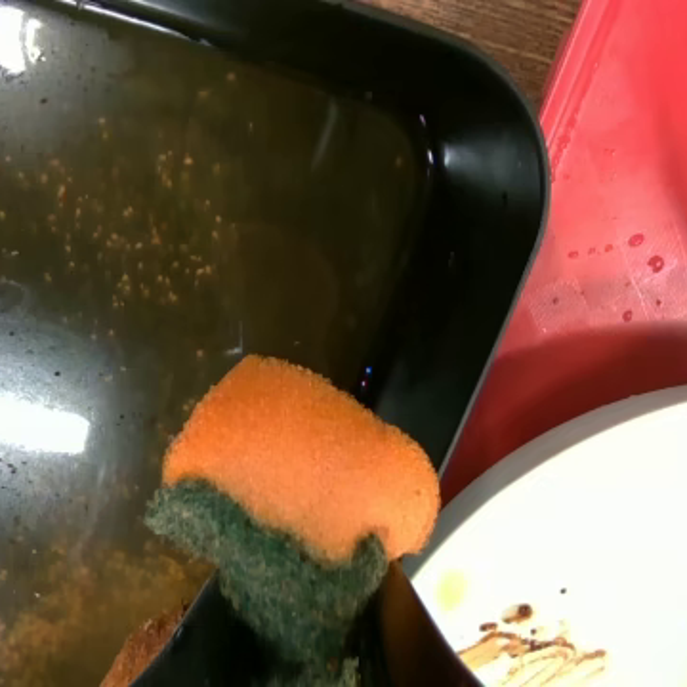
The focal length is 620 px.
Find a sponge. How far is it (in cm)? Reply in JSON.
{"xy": [296, 499], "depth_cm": 7.6}
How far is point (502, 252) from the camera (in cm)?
10.3
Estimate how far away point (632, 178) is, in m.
0.135
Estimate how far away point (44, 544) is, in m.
0.157
